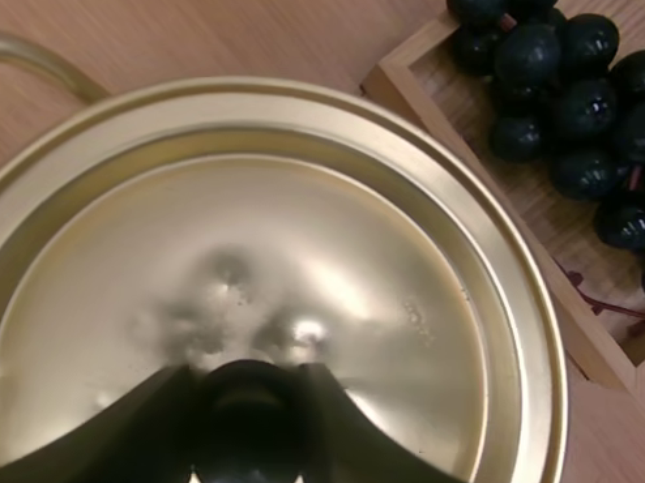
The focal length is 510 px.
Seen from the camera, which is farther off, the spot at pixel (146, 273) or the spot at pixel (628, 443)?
the spot at pixel (628, 443)
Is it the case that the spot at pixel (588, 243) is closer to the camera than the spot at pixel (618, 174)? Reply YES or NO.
NO
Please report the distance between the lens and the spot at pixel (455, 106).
206 millimeters
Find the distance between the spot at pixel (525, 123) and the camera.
180 millimeters
